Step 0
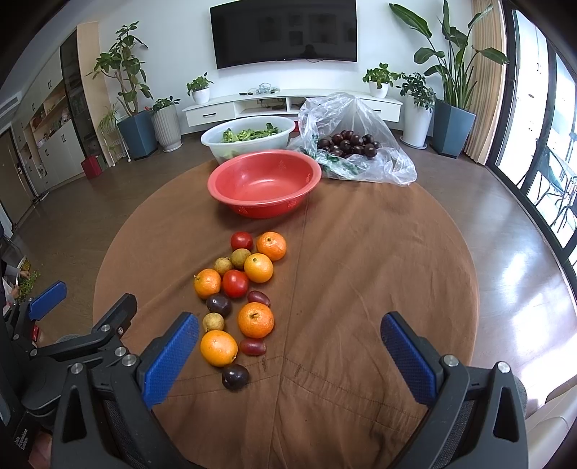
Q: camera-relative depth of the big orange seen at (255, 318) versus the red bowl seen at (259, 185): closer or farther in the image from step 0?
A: Closer
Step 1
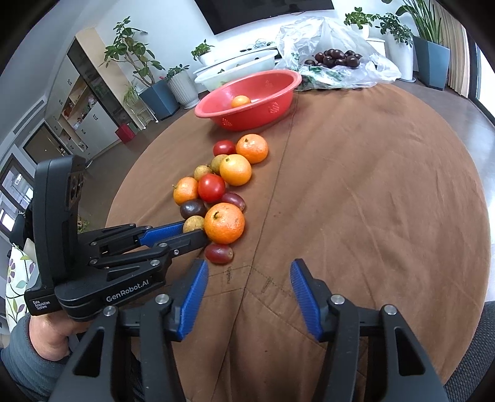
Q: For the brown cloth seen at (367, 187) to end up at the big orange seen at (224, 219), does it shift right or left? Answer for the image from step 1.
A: Left
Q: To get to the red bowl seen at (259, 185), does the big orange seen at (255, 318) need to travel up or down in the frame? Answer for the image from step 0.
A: Up
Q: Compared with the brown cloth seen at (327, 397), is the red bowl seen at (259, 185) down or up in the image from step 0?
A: Up
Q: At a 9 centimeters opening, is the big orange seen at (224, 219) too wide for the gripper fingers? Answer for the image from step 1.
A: No
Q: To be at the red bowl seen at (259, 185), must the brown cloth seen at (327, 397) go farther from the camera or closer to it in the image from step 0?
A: Farther
